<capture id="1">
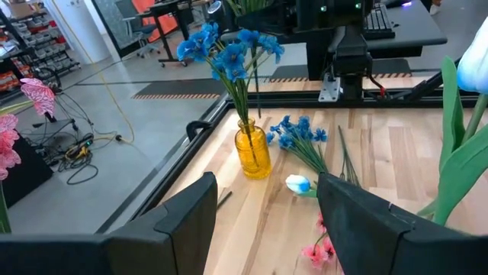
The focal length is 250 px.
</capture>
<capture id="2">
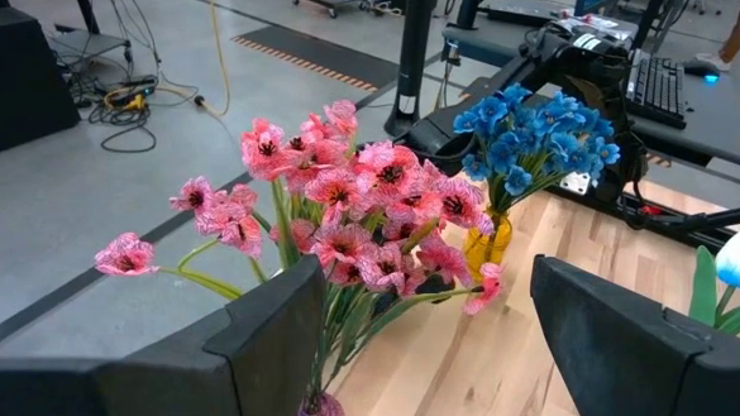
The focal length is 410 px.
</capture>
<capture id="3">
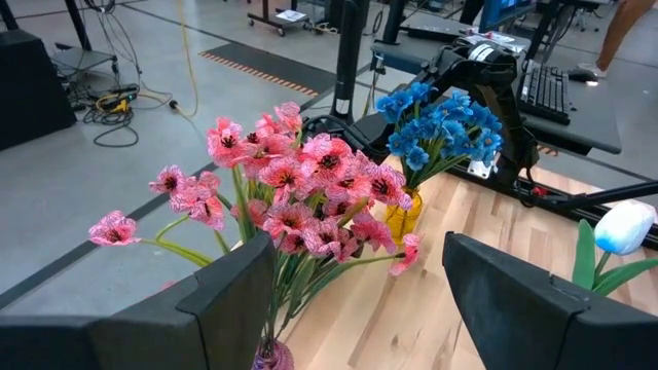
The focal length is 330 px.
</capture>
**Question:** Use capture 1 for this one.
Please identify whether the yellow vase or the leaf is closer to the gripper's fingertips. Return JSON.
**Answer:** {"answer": "leaf"}

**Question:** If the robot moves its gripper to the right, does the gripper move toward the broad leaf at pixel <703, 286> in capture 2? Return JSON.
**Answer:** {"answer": true}

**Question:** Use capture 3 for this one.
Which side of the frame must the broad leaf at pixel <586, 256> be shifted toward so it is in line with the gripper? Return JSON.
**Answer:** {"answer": "left"}

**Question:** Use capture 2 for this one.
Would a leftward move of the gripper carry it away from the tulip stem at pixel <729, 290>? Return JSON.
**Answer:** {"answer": true}

